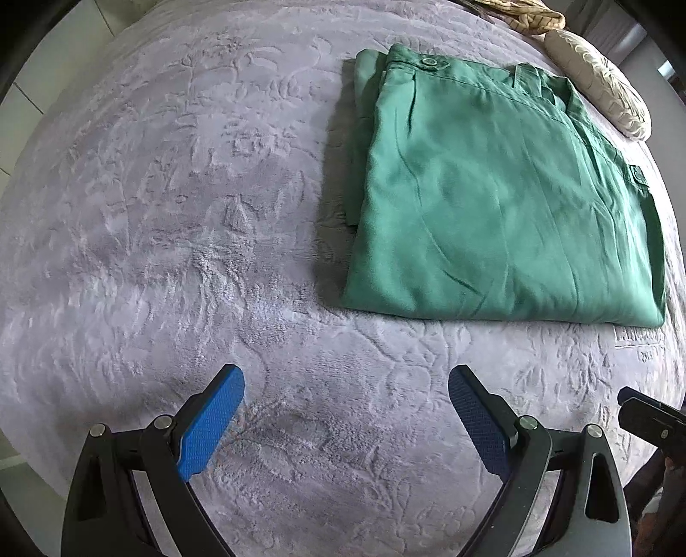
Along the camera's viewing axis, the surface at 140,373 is 15.6cm out.
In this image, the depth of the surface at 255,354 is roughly 16.9cm.
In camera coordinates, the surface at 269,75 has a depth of 19.4cm.
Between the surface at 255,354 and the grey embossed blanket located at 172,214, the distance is 13.2cm.
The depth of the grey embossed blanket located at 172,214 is 17.5cm.
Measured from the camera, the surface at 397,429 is 16.8cm away.
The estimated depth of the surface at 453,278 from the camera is 17.9cm.
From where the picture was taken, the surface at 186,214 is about 17.7cm away.
